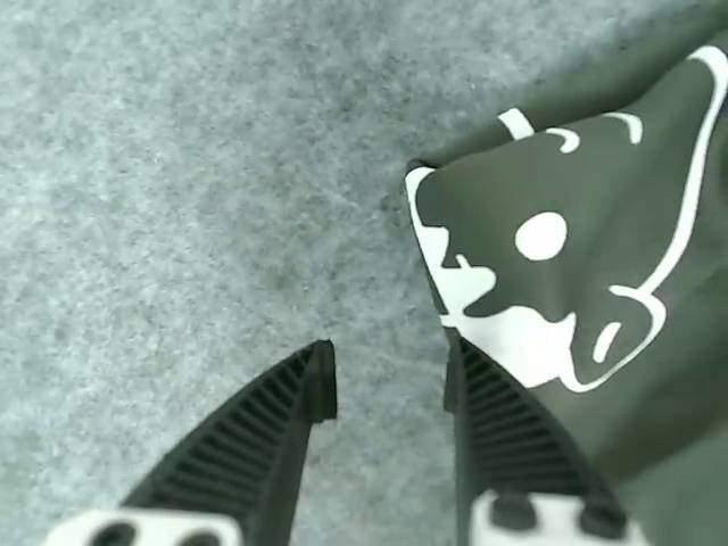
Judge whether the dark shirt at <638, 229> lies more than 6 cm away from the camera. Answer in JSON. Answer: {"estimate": true}
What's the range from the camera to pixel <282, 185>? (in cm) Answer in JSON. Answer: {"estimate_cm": 15.2}
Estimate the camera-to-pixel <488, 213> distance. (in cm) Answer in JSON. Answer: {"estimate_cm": 12.1}
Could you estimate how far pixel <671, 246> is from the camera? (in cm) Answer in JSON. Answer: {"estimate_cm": 12.0}
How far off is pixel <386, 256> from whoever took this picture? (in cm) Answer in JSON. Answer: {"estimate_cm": 15.2}
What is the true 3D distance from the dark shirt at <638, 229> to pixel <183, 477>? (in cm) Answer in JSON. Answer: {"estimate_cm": 10.8}
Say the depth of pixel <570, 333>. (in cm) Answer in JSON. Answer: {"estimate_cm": 12.2}
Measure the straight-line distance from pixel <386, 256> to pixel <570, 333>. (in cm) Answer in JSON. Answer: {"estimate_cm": 5.5}
